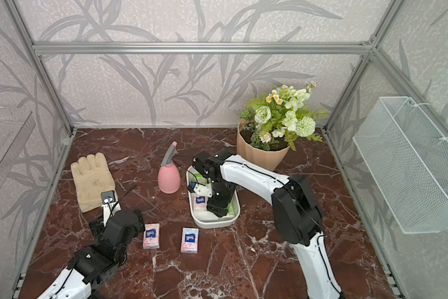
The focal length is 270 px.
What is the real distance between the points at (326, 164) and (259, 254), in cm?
49.6
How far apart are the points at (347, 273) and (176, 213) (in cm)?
56.7
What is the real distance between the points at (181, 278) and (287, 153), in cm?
55.0
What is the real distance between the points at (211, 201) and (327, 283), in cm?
37.2
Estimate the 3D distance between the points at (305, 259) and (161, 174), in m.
0.526
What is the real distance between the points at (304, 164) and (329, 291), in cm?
56.5
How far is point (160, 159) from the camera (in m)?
1.122
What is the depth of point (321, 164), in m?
1.107
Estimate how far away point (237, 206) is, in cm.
90.9
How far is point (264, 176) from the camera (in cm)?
62.6
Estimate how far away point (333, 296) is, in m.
0.641
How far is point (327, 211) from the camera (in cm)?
96.9
